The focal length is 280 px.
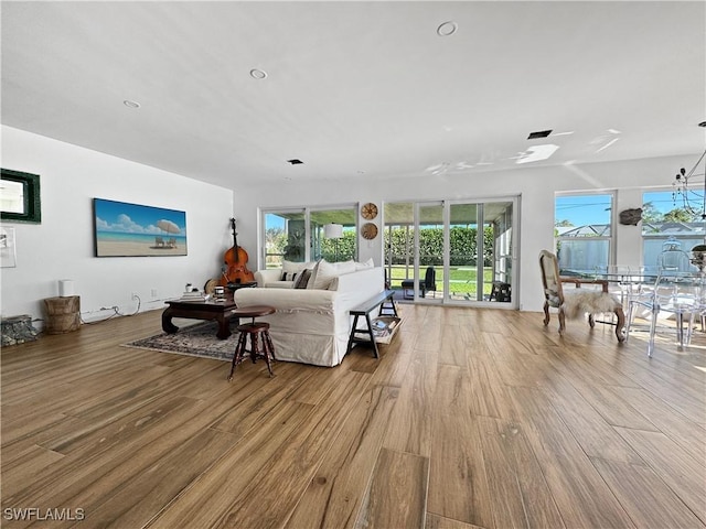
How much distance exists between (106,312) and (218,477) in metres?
4.56

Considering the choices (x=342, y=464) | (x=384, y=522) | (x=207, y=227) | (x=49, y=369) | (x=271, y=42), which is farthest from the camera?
(x=207, y=227)

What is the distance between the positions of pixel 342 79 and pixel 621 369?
3.56 metres

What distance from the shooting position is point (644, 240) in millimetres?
4812

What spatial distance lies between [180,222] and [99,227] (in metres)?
1.38

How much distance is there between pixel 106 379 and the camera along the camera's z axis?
237 centimetres

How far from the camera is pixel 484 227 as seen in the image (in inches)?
220

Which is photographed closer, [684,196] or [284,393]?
[284,393]

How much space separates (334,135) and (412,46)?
178 centimetres

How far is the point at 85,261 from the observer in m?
4.25

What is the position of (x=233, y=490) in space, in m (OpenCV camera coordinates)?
(-0.53, 1.00, 1.25)

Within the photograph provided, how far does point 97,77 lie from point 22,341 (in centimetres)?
314

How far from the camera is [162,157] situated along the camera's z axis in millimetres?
4594

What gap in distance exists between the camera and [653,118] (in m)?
3.21

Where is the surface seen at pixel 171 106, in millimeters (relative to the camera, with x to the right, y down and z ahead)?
(-1874, -1635, 2939)

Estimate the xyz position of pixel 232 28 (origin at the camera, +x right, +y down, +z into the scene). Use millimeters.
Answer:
(-810, -1586, 1907)

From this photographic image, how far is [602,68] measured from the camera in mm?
2334

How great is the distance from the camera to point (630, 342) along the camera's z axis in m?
3.30

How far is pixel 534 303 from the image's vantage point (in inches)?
207

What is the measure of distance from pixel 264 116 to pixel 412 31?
1889 millimetres

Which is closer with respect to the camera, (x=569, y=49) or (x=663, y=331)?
(x=569, y=49)

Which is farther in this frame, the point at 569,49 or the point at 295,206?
the point at 295,206

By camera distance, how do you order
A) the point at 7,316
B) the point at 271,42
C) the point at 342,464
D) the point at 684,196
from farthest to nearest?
1. the point at 684,196
2. the point at 7,316
3. the point at 271,42
4. the point at 342,464
